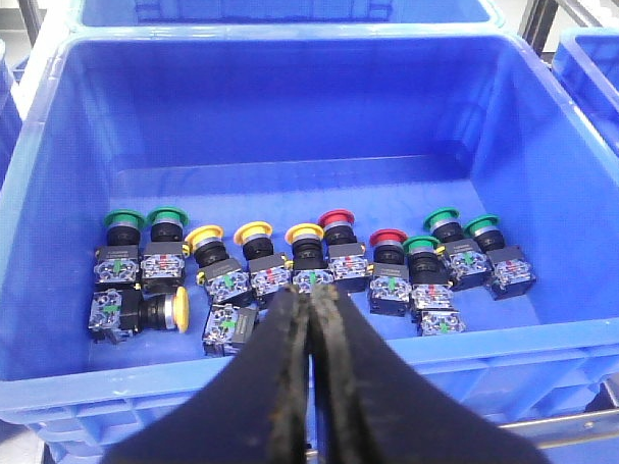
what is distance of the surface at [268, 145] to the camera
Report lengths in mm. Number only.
542
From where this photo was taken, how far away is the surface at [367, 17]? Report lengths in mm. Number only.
753
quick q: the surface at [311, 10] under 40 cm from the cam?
No.
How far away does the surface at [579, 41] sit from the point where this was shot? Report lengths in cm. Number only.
50.1
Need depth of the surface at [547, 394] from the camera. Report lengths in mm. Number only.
374
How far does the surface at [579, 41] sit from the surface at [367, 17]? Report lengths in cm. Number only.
33.9
